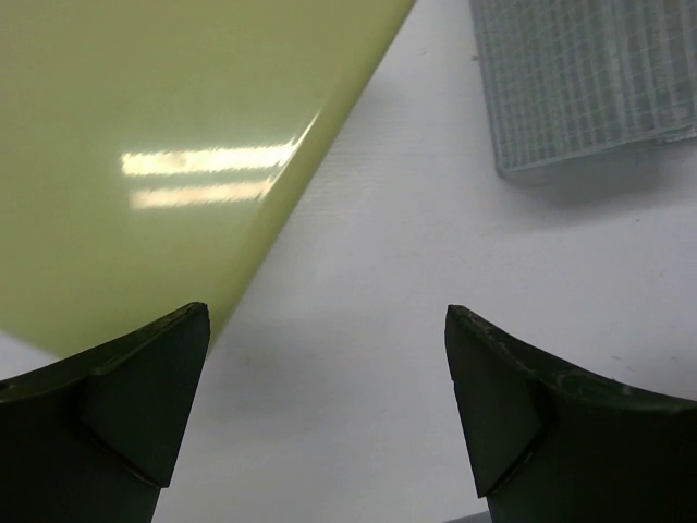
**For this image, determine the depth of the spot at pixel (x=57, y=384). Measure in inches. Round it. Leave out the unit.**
3

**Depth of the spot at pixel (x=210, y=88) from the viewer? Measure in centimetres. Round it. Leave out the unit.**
19

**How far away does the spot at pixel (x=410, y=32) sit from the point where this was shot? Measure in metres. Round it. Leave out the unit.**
0.42

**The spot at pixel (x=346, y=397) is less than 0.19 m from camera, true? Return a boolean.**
false

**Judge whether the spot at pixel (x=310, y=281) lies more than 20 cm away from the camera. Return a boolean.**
true

